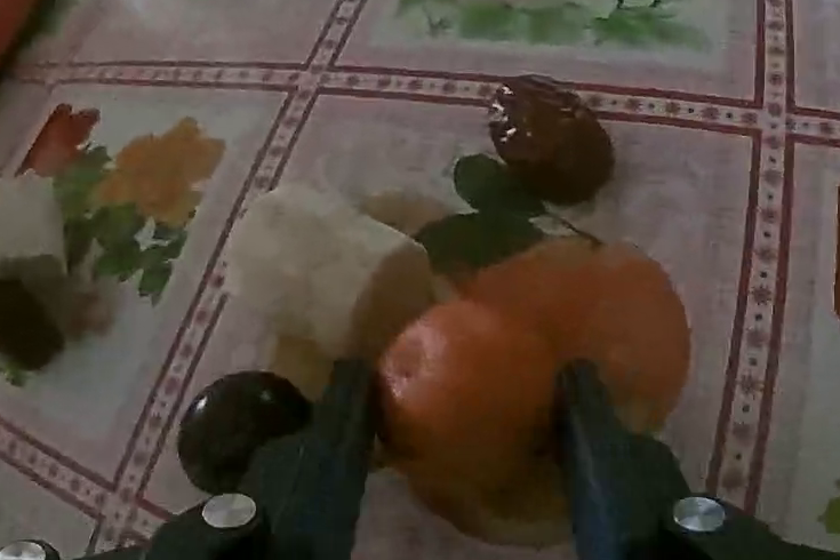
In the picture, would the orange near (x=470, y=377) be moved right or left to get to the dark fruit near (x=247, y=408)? left
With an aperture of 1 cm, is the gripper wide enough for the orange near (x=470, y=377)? no
